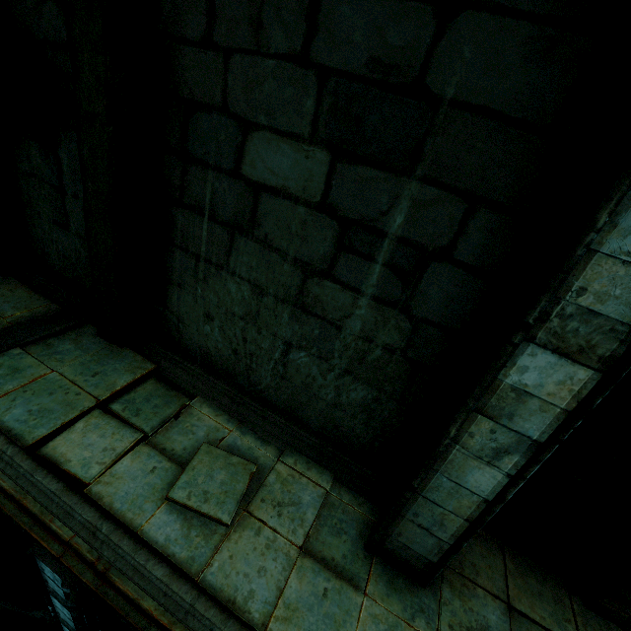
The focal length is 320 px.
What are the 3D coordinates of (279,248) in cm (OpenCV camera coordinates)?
(-44, -81, 385)

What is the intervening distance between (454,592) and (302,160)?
5140 mm

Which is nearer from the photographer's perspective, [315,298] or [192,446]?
[315,298]

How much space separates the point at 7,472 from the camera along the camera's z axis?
3424 mm

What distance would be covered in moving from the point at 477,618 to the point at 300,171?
5.27 meters

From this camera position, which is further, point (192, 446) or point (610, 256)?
point (192, 446)

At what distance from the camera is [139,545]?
3.12 m

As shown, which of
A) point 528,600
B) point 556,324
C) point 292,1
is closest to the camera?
point 556,324

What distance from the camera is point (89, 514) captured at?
322 cm

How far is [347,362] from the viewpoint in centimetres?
407

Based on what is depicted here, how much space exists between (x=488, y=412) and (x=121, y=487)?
3.97m

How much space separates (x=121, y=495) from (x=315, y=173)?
163 inches

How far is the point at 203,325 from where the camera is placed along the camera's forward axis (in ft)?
16.1

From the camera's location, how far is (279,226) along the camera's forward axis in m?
3.74

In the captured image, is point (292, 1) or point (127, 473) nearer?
point (292, 1)

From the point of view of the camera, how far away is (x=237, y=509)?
3719 millimetres

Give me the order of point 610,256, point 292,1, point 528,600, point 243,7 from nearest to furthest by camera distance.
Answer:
point 610,256
point 292,1
point 243,7
point 528,600

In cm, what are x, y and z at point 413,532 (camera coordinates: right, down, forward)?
(107, 237, 344)

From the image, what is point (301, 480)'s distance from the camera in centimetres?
425

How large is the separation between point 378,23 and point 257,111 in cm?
136

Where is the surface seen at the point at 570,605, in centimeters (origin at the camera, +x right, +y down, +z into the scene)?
(312, 355, 386)

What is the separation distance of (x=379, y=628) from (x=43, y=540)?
3487 mm

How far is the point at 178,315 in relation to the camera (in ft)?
16.6
